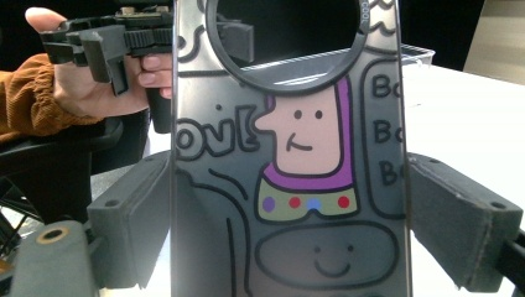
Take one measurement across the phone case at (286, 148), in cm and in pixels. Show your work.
Actual size ≈ 6.6 cm
Edge pixels: (172, 148), (404, 148)
Size in the image = 404 - 172 = 232 px
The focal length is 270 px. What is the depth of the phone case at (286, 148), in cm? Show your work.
Depth = focal length × actual size / size in the image = 270 × 6.6 / 232 = 7.7 cm
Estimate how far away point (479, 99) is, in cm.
36.9
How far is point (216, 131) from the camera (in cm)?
7.8
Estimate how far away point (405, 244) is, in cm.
7.4
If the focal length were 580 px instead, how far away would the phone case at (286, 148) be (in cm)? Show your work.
Depth = focal length × actual size / size in the image = 580 × 6.6 / 232 = 16.5 cm
